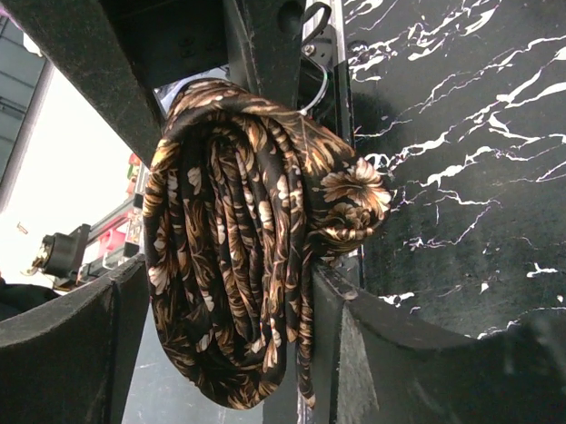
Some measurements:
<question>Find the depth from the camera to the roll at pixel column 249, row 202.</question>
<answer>Looks like 115 millimetres.</answer>
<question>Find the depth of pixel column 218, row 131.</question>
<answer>Looks like 102 millimetres.</answer>
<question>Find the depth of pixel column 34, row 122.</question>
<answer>Looks like 2112 millimetres.</answer>
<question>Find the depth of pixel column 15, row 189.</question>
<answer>Looks like 1888 millimetres.</answer>
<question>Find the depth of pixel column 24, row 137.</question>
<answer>Looks like 2059 millimetres.</answer>
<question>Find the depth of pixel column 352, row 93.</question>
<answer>Looks like 450 millimetres.</answer>
